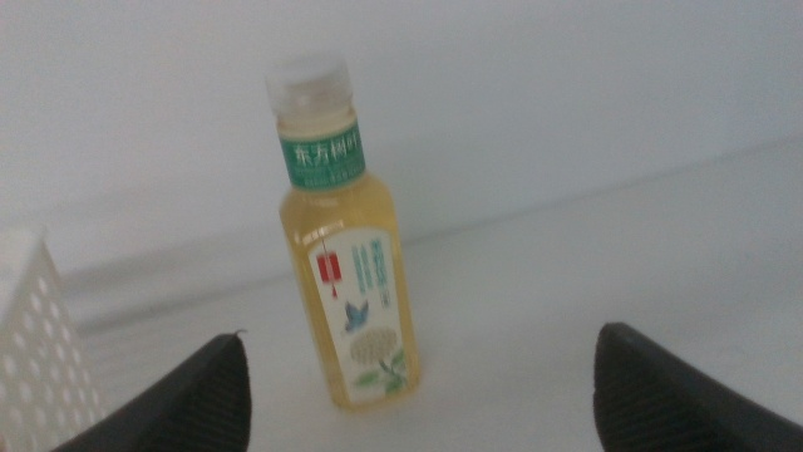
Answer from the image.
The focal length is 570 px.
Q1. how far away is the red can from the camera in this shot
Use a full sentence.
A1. I can't tell, because I don't see any red can.

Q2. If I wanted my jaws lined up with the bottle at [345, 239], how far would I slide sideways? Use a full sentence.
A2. The arm's lateral step to align the jaws with the bottle at [345, 239] is 33 mm left.

